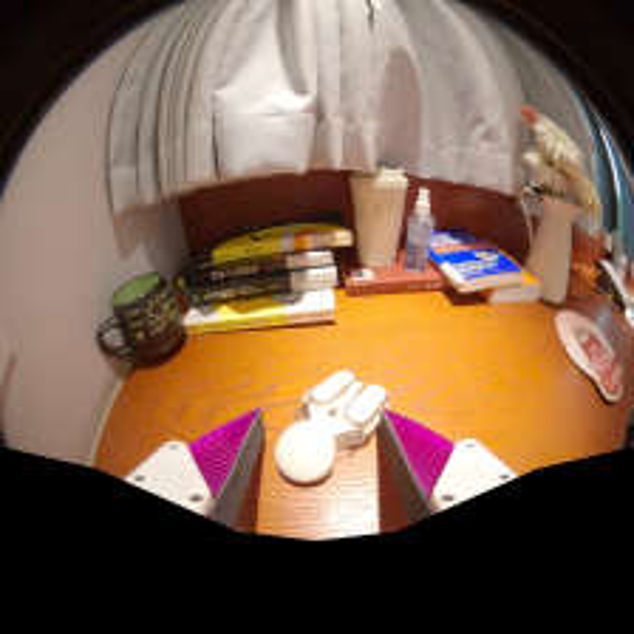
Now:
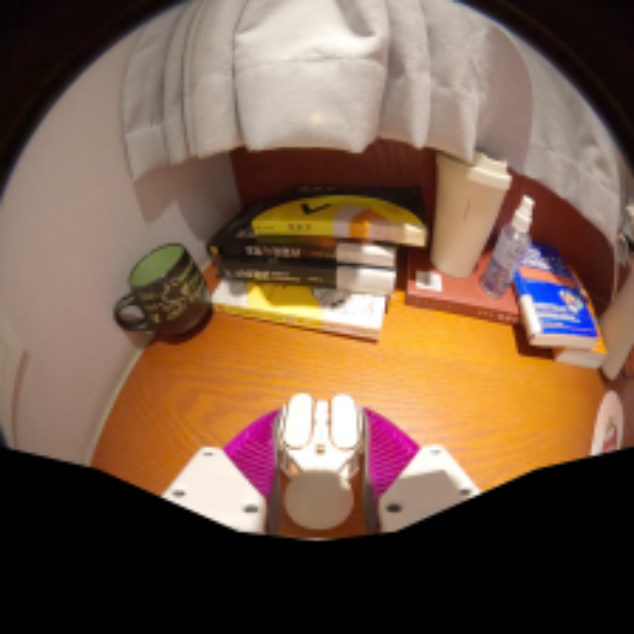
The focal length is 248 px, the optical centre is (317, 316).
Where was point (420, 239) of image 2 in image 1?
[348, 239]
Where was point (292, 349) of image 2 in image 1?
[267, 344]
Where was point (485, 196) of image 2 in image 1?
[390, 197]
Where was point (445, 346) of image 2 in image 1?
[390, 314]
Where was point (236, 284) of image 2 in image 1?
[204, 308]
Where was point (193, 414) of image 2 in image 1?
[190, 416]
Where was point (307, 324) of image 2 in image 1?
[273, 322]
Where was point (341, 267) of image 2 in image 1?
[292, 272]
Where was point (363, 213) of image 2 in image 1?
[300, 232]
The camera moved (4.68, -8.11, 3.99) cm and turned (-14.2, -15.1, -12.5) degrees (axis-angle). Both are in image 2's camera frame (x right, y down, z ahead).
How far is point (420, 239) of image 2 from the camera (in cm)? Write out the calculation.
In image 1: (348, 239)
Lens distortion: too large to triangulate
Depth ~ 23.1 cm
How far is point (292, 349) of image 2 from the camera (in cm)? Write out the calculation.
In image 1: (267, 344)
Lens distortion: small
Without the rotation = (267, 344) rotated by (14.2, 15.1, 12.5) degrees = (335, 278)
Disparity in y = 278 - 349 = -71 px
Pixels from centre = 278 - 316 = -38 px
Depth = (focal length * move down - pixels from centre * move ahead) / disparity = (248 * (-8.11) - (-38) * 3.99) / (-71) = (-2011.28 - (-151.62)) / (-71) = -1859.66 / (-71) = 26.2 cm
